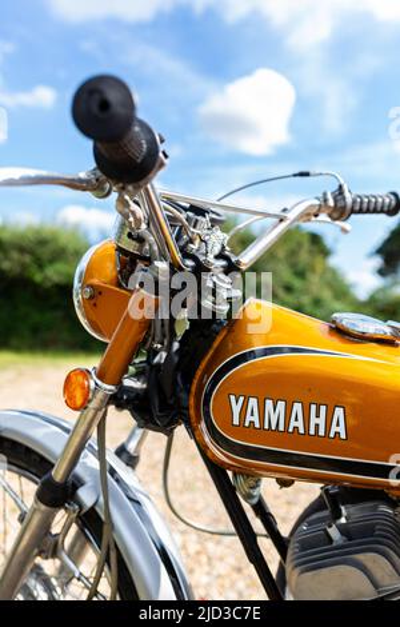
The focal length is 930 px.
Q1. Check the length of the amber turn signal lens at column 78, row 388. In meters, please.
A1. About 0.07m.

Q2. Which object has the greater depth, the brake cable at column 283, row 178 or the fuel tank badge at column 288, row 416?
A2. The brake cable.

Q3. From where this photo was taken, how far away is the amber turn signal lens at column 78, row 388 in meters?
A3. About 1.45m.

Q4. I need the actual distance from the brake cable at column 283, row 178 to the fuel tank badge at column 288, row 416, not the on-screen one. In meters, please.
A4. About 0.50m.

